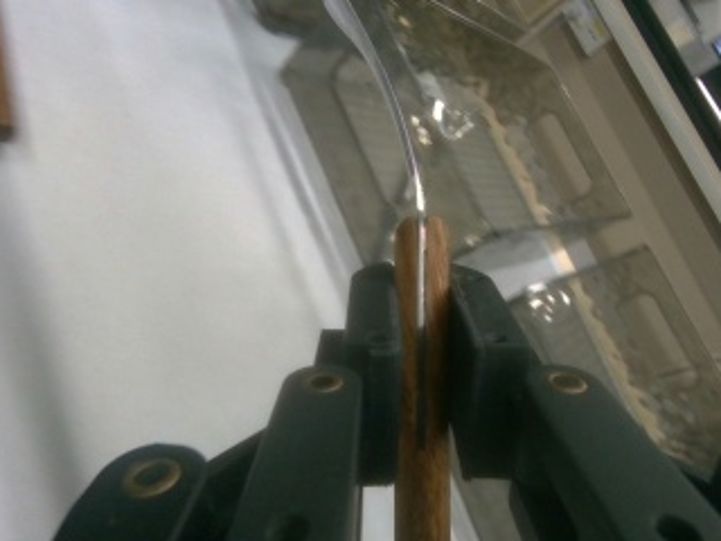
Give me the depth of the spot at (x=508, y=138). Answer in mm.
462 millimetres.
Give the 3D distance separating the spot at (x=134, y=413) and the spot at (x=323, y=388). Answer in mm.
119 millimetres.
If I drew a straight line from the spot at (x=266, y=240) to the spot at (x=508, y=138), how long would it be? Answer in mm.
318 millimetres.
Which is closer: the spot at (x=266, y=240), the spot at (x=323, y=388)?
The spot at (x=323, y=388).
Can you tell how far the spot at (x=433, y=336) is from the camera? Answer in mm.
85 millimetres.
